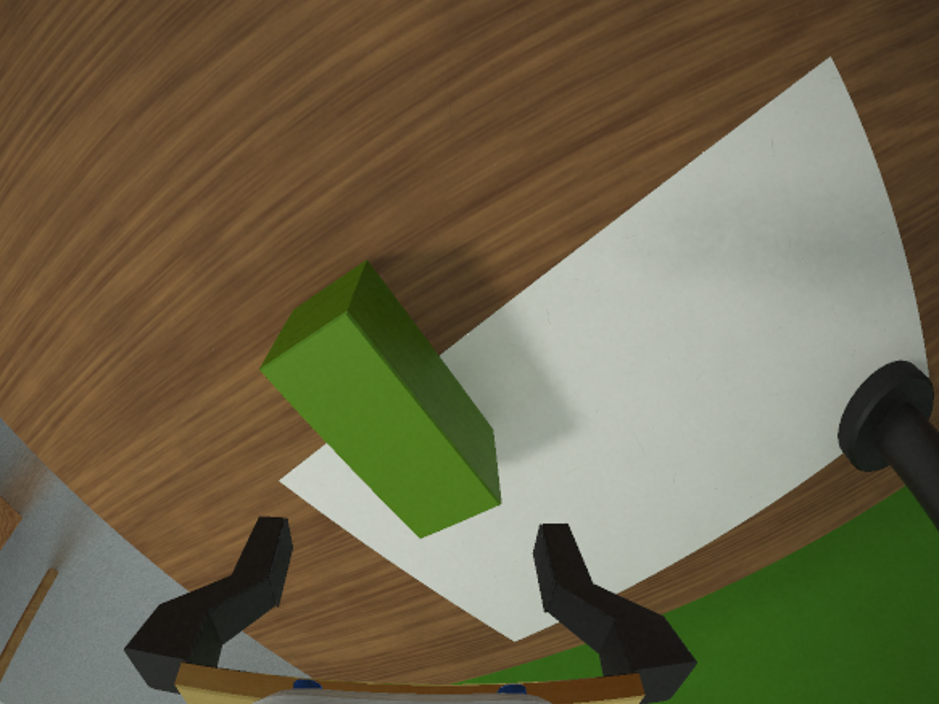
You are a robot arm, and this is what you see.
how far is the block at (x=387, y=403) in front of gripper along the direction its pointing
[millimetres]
105
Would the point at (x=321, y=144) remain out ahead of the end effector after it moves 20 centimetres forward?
No
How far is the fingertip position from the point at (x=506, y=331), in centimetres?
17.6
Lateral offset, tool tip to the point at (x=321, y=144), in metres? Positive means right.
-0.046
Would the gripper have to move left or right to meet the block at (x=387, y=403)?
left
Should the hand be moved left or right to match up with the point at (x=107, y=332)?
left
